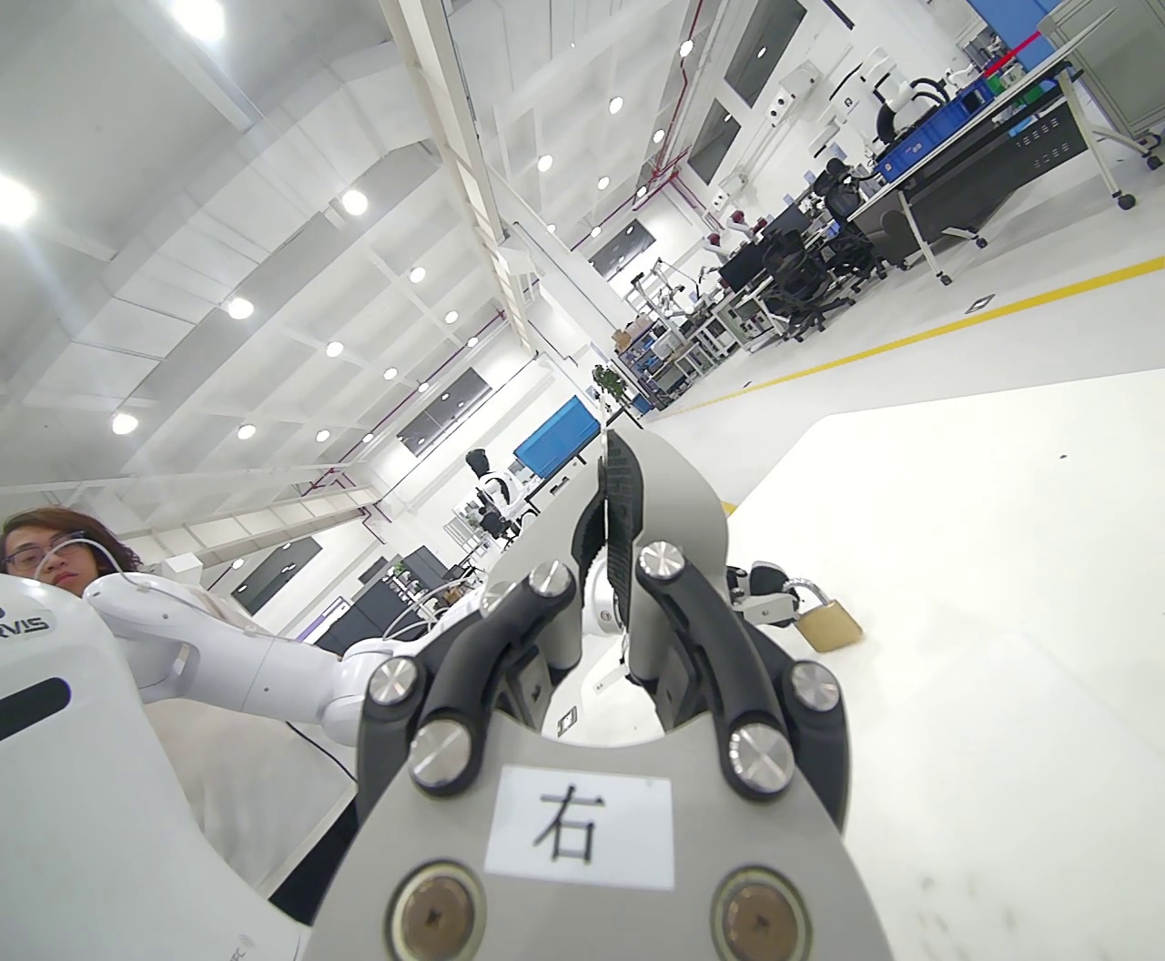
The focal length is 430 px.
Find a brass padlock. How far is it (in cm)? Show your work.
Location: (826, 625)
Endpoints: (800, 631), (835, 600)
Apparent size = √((835 − 800)² + (631 − 600)²) = 47 px
True size ≈ 4.0 cm
Distance = focal length × true size / apparent size = 430 × 4.0 / 47 = 36.6 cm
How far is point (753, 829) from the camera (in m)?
0.060
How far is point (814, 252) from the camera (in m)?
4.441
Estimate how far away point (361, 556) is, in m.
6.992
